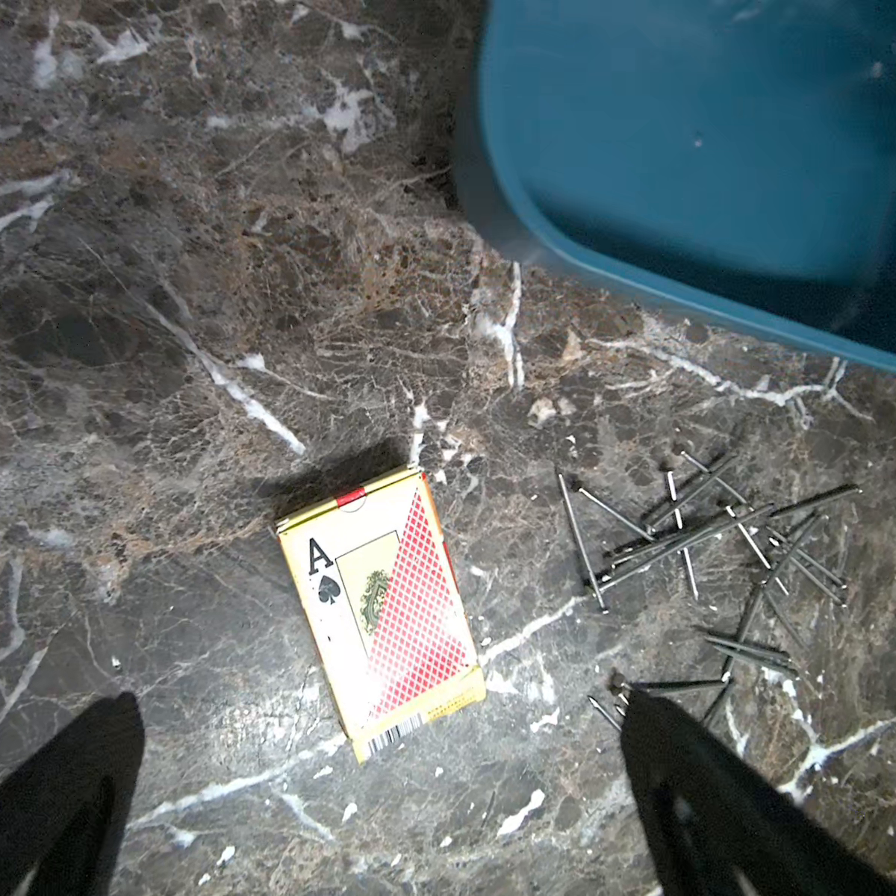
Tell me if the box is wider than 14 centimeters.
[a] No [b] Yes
[a] No
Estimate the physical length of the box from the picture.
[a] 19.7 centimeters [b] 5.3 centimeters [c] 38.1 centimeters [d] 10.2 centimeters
[d] 10.2 centimeters
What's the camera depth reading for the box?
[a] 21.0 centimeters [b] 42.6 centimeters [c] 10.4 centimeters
[a] 21.0 centimeters
